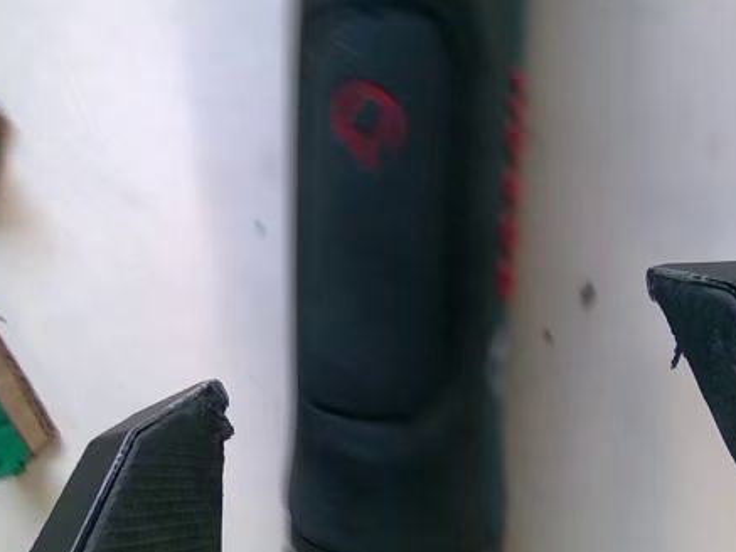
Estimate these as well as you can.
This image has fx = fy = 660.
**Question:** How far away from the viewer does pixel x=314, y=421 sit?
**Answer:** ~4.6 in

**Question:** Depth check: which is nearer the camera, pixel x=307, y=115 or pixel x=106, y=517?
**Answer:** pixel x=106, y=517

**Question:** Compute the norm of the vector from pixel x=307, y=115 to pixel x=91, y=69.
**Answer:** ~3.5 in

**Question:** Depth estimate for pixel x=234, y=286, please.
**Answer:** ~6.4 in

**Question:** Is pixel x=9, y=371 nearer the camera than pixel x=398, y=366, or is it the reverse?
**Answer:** pixel x=398, y=366

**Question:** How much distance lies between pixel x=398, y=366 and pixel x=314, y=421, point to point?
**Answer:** ~0.7 in

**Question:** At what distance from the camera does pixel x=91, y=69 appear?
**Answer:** ~6.7 in

